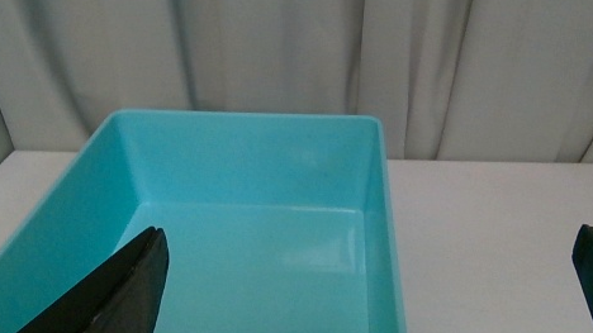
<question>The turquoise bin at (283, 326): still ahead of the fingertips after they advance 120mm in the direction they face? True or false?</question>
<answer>true</answer>
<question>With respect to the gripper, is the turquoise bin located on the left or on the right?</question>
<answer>left</answer>
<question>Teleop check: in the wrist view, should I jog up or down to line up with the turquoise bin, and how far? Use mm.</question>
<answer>down 250mm</answer>
